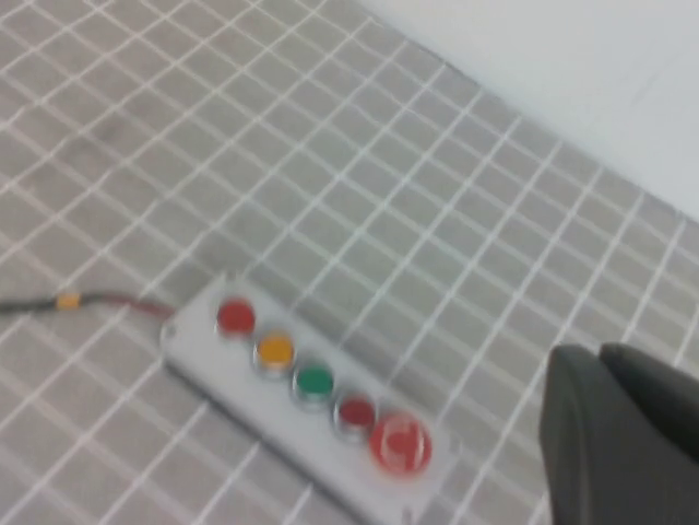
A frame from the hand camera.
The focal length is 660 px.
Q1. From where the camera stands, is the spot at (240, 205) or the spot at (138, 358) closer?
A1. the spot at (138, 358)

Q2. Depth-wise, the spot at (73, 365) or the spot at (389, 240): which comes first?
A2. the spot at (73, 365)

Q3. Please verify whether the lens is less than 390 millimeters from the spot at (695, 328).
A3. no

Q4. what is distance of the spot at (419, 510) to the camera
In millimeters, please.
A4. 434 millimeters

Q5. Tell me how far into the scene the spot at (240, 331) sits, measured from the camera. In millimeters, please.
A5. 473 millimeters

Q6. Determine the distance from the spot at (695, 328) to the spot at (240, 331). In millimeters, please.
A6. 410 millimeters

